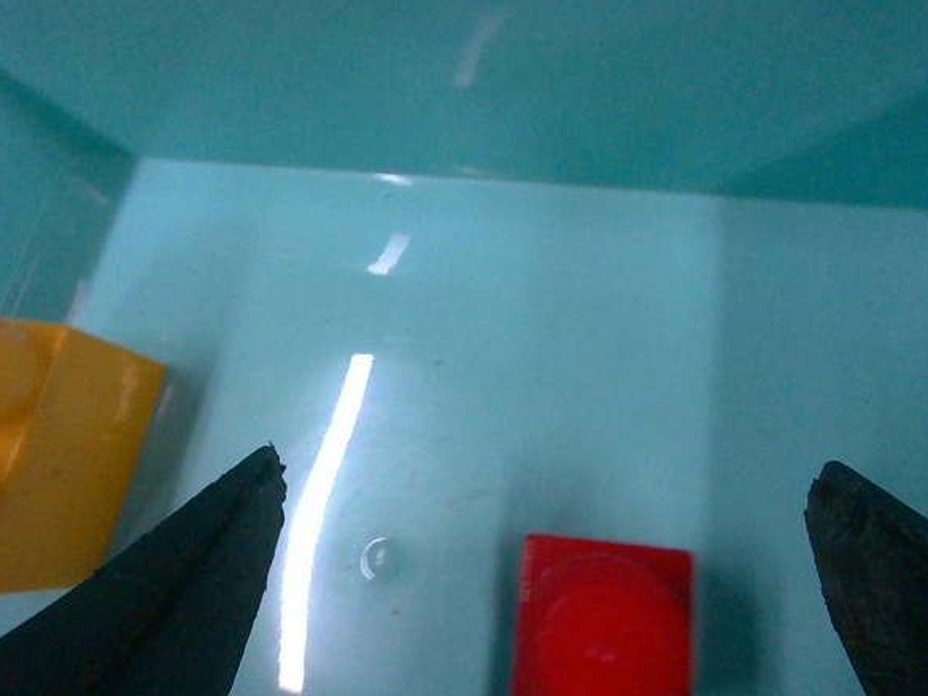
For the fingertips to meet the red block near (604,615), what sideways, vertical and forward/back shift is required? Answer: 0.9 centimetres right, then 1.3 centimetres down, then 1.6 centimetres back.
